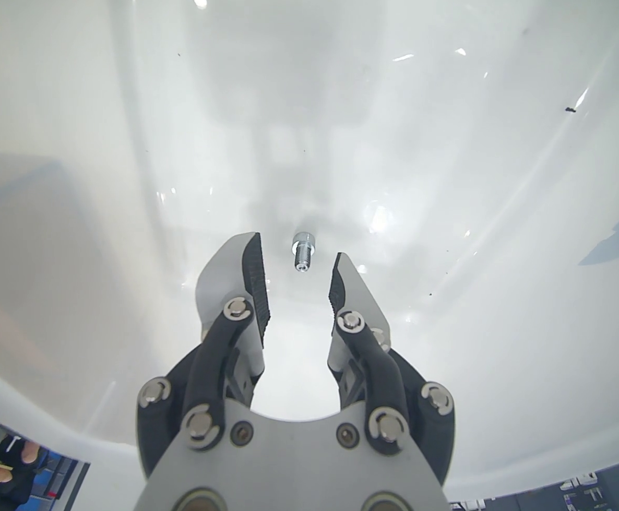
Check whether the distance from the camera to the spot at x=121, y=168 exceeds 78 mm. yes
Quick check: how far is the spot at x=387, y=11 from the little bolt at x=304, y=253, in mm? approximately 99 mm
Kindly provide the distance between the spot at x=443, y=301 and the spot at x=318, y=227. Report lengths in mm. approximately 103 mm
